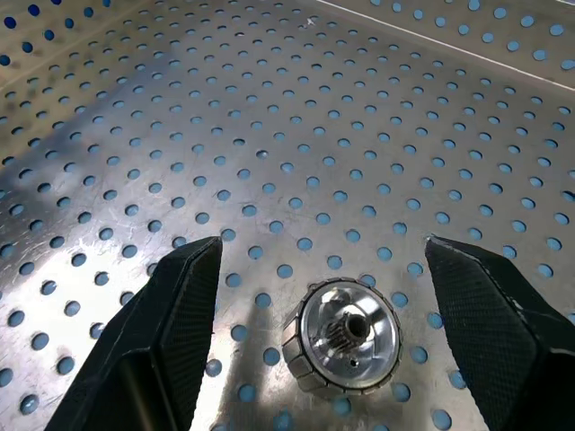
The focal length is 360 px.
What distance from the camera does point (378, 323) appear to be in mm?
109

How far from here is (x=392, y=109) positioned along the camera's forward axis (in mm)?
198

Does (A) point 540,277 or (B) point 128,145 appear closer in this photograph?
(A) point 540,277

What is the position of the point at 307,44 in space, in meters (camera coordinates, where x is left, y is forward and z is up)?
(-0.017, 0.230, 0.112)

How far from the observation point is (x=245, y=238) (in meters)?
0.155

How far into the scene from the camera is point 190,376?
73 mm

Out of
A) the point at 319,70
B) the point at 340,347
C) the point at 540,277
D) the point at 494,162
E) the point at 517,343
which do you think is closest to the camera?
the point at 517,343

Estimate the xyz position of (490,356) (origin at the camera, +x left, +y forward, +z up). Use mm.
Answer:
(-42, 70, -29)

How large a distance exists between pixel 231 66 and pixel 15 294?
6.51 inches

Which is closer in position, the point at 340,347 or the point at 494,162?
the point at 340,347

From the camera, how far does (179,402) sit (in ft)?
0.215

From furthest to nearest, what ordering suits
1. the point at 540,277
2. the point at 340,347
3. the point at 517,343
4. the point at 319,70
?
the point at 319,70 > the point at 540,277 > the point at 340,347 > the point at 517,343

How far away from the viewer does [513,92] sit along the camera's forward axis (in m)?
0.208

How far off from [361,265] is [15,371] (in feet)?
0.444

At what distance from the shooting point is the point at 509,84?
8.25 inches

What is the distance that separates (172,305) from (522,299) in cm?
6.7

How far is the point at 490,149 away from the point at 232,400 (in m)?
0.172

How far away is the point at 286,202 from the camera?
0.165 m

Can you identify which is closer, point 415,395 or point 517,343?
point 517,343

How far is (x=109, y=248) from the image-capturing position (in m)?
0.152

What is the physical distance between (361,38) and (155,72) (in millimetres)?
135

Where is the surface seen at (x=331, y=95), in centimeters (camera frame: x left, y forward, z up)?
(-2.8, 20.4, 6.9)

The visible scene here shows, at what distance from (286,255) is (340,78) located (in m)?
0.121
